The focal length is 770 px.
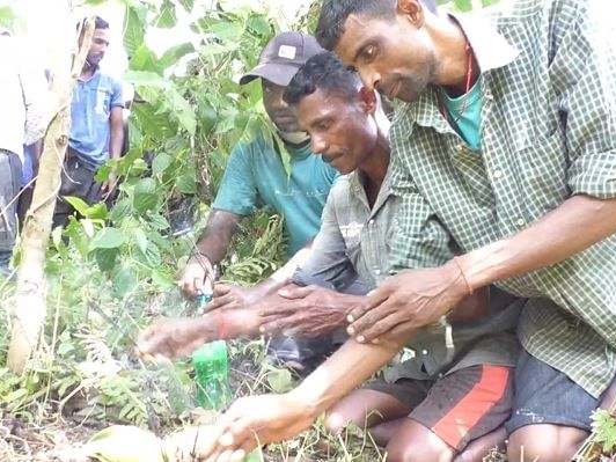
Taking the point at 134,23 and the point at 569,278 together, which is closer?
the point at 569,278

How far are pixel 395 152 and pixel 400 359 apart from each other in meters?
0.70

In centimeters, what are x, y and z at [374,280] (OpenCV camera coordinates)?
(21, 16, 247)

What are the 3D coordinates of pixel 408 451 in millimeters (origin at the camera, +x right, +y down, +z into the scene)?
(266, 584, 2055)

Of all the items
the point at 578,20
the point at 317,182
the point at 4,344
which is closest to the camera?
the point at 578,20

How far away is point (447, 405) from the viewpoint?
7.04 feet

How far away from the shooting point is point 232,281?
10.1 ft

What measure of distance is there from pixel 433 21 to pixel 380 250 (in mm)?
737

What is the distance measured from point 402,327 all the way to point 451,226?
392 millimetres

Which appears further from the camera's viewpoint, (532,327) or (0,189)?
(0,189)

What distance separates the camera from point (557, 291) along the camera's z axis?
2.00 metres

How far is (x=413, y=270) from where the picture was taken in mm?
1899

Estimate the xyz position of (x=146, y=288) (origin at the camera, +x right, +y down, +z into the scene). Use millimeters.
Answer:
(-546, 196, 2591)

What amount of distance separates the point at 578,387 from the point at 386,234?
2.29 feet

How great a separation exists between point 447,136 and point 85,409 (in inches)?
49.6

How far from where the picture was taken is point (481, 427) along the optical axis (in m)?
2.13

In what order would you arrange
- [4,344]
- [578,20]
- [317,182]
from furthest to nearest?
[317,182] → [4,344] → [578,20]

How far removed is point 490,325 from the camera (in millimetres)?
2300

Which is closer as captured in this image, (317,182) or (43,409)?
(43,409)

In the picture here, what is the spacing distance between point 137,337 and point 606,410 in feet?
4.36

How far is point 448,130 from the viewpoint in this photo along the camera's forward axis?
2.06 m

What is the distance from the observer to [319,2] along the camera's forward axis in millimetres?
3286

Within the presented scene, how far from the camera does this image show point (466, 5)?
2.78 metres
